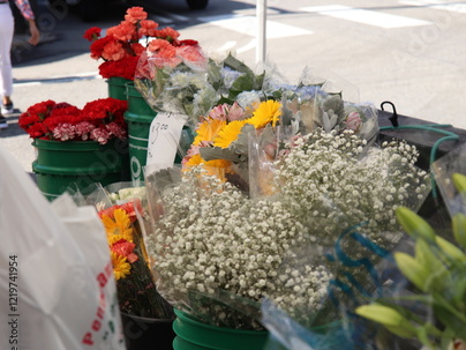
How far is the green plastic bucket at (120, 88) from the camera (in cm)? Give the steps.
Edge pixels: (106, 81), (132, 81)
True size ≈ 13.6 cm
Size in pixels = 132 - 106 = 26 px
Focal length ≈ 770 px
Distance from the camera = focal length × true size / size in pixels = 770 × 13.6 / 26 = 402.8 cm
